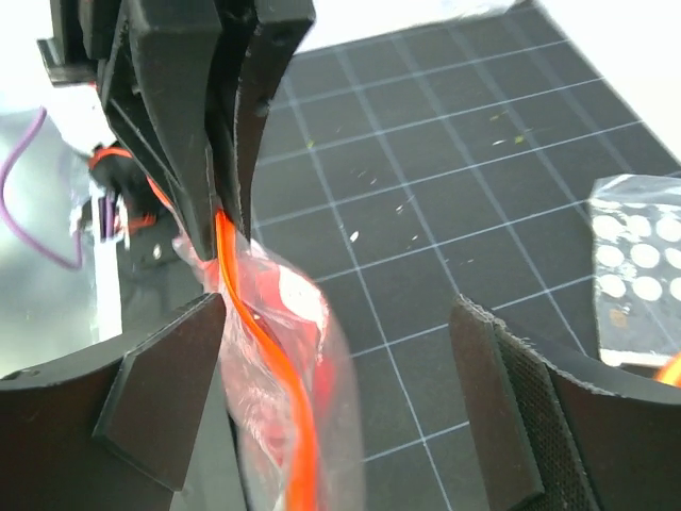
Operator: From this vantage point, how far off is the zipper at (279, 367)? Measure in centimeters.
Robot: 17.4
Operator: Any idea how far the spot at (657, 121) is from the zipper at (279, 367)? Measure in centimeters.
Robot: 74.6
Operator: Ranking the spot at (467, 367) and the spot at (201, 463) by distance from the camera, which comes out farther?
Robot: spot at (201, 463)
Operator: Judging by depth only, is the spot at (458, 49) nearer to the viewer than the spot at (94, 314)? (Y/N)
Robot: N
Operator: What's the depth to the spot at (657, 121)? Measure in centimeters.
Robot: 64.5
